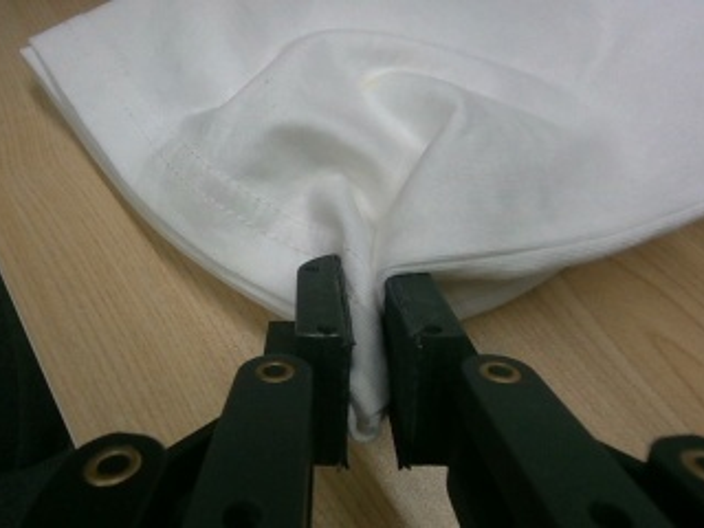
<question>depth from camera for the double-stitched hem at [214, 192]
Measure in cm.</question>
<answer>Approximately 12.6 cm.</answer>
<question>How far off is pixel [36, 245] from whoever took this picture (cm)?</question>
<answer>Estimated at 13.1 cm.</answer>
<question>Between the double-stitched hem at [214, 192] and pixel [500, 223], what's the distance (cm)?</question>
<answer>Around 7.4 cm, point to point.</answer>
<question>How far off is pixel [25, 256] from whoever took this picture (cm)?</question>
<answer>It's about 12.9 cm away.</answer>
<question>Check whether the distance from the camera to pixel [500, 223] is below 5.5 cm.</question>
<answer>no</answer>
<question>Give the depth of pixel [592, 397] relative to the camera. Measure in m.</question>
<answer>It's 0.123 m away.</answer>
